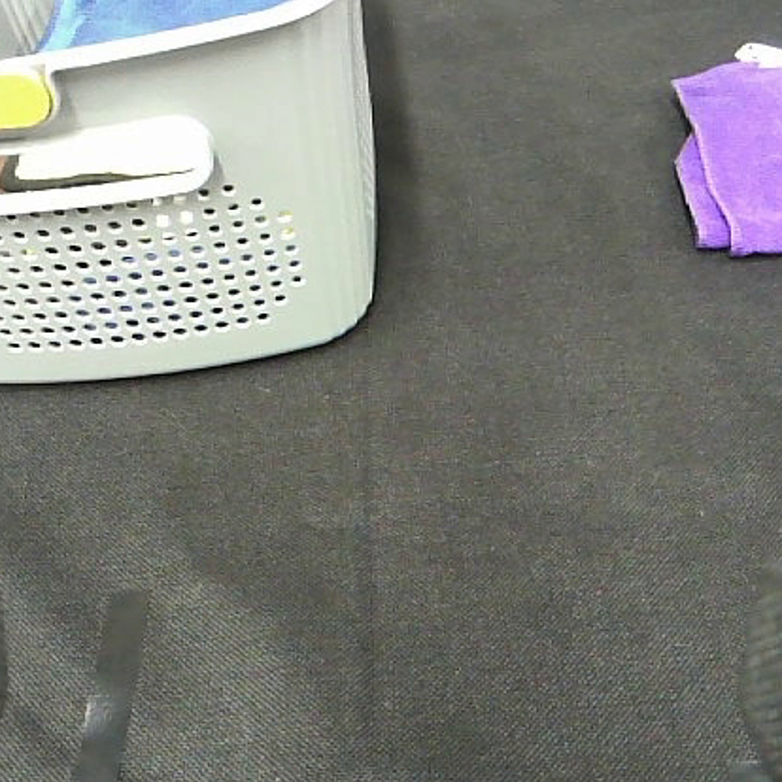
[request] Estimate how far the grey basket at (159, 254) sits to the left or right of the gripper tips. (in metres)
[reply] 0.094 m to the left
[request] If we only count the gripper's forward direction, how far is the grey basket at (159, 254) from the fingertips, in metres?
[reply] 0.308 m
